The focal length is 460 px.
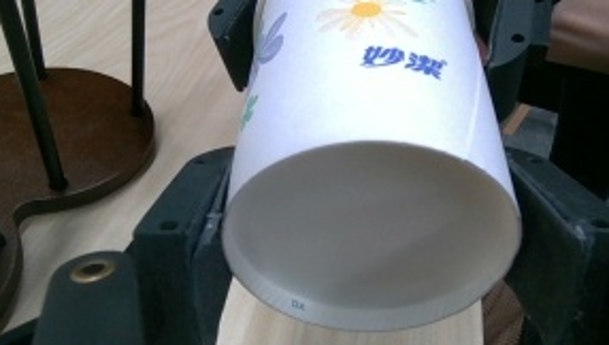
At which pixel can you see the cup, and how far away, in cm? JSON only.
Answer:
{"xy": [369, 109], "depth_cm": 6.9}

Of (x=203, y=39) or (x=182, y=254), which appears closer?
(x=182, y=254)

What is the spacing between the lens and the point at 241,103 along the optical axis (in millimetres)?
312

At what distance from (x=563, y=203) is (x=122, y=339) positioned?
0.067 metres

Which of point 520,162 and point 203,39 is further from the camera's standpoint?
point 203,39

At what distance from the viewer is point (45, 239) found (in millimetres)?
214

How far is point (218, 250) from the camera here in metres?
0.081

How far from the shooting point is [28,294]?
0.195 meters

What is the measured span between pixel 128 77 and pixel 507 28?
0.259m

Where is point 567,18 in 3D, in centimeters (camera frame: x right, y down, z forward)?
(16.1, -9.5, 27.2)

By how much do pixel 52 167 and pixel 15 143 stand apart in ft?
0.135

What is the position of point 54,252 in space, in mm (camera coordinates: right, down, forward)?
(-111, 35, 210)

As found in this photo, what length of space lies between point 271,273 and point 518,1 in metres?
0.094

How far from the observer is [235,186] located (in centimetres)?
7.5

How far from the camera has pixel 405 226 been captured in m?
0.076

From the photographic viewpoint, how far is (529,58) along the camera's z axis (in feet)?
0.384

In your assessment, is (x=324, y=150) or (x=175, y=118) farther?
(x=175, y=118)

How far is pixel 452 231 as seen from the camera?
7.6 cm
